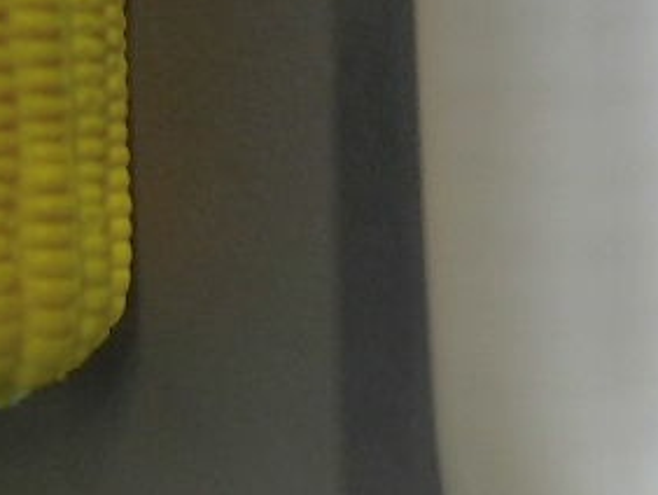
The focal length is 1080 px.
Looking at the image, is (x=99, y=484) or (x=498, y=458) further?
(x=99, y=484)

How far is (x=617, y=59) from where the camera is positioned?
10.8 centimetres

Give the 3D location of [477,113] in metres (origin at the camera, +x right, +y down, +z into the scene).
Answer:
(0.016, -0.014, 0.115)

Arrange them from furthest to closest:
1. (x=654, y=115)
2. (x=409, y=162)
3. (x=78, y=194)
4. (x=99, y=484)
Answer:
(x=99, y=484) > (x=409, y=162) > (x=78, y=194) > (x=654, y=115)

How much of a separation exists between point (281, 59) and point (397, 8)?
0.080ft

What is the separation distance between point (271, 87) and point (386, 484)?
8.4 centimetres

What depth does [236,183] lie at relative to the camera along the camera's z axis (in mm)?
218

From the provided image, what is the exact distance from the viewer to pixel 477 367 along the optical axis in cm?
11.6

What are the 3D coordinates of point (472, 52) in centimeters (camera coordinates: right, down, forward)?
(1.5, -2.1, 11.5)

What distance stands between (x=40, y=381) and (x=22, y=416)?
47 millimetres

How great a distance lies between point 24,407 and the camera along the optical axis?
23.2 centimetres

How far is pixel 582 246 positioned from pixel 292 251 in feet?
0.38

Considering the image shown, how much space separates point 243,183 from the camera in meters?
0.22

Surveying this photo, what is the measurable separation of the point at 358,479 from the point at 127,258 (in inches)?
2.65

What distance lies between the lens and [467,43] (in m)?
0.12

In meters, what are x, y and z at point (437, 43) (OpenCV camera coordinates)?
(0.012, -0.022, 0.119)

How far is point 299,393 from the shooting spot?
224 mm

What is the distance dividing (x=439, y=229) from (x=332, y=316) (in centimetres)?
10.2

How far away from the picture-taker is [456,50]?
0.12 metres

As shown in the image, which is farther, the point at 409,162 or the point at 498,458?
the point at 409,162

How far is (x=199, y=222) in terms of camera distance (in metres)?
0.22

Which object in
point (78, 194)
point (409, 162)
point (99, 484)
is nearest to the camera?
point (78, 194)

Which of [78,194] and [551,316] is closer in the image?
[551,316]
